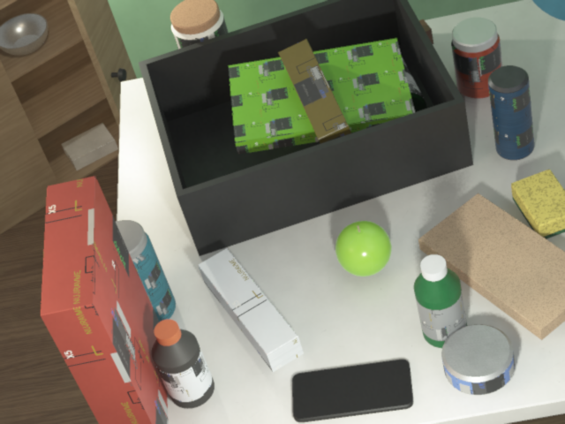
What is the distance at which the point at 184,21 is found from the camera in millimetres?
1911

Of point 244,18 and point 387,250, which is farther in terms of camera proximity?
point 244,18

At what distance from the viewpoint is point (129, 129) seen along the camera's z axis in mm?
1989

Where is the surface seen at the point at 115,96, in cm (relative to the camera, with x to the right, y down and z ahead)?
(-34.5, -23.7, 266.0)

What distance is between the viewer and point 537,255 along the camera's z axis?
163.1 cm

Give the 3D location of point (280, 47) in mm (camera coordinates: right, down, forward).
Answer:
(-3, -247, 1936)

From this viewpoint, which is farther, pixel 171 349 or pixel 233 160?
pixel 233 160

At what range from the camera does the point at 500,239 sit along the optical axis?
1.661m

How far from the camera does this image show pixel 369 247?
1.647 metres

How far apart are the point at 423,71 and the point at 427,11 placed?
35.7cm

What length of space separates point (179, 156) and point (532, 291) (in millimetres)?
593

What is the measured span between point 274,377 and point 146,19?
806mm

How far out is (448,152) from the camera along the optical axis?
1.761 m

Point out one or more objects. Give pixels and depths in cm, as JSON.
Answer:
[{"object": "book", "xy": [350, 80], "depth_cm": 180.5}, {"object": "jar", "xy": [475, 56], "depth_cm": 181.4}]

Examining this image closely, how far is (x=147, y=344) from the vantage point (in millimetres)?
1572

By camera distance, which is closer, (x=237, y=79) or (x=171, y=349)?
(x=171, y=349)

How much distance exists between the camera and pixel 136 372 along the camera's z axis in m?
1.478

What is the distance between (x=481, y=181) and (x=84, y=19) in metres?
1.049
